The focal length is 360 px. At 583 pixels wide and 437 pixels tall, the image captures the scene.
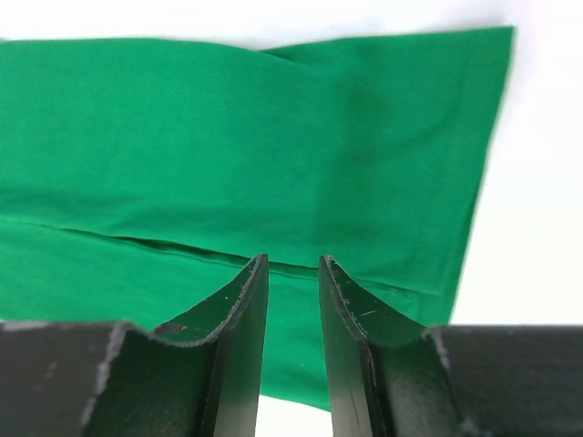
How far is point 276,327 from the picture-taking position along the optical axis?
0.792ft

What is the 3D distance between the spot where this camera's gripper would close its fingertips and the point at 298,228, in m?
0.069

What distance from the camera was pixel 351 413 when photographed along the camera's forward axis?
7.2cm

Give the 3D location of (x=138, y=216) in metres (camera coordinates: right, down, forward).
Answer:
(-0.110, -0.003, 0.250)

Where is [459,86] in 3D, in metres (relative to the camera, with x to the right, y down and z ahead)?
(0.081, -0.067, 0.174)

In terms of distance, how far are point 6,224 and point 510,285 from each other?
371mm

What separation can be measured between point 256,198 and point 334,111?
0.231ft

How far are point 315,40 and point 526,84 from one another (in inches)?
4.35

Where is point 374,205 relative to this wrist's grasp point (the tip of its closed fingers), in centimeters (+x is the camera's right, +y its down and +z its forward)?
(4.6, -2.6, 5.3)

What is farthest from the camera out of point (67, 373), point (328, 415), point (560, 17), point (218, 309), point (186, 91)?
point (328, 415)

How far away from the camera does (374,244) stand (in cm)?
20.7

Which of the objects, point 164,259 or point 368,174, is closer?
point 368,174

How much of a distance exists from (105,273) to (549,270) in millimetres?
295

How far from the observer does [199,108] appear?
0.221m

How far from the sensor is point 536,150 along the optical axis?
0.584ft

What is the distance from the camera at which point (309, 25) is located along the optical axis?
19.6 cm

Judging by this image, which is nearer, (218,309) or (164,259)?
(218,309)

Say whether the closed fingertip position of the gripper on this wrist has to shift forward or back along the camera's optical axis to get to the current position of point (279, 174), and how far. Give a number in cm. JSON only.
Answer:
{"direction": "forward", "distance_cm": 6.5}

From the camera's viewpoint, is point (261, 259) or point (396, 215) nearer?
point (261, 259)

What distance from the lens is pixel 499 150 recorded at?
18.3 centimetres

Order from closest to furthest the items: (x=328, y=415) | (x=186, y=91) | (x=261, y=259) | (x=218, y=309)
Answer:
1. (x=218, y=309)
2. (x=261, y=259)
3. (x=186, y=91)
4. (x=328, y=415)

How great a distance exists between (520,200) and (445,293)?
0.063 m

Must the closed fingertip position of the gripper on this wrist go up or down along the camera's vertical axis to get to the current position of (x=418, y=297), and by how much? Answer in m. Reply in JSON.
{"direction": "down", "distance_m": 0.027}

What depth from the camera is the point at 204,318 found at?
0.266 feet

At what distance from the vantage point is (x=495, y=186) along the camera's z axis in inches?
7.35

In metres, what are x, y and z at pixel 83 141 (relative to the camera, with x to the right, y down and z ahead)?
(-0.152, -0.057, 0.252)

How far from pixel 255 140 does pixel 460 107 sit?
4.47 inches
